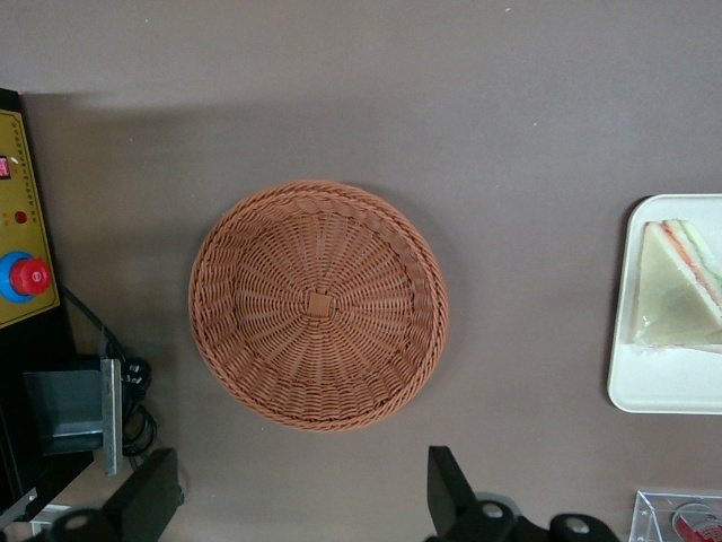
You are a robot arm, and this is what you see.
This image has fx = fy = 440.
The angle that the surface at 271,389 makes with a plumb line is 44°.
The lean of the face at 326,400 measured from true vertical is 48°.
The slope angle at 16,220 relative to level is 86°.
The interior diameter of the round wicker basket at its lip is 27.3cm.
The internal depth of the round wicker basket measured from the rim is 4.5cm.
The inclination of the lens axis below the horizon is 77°.
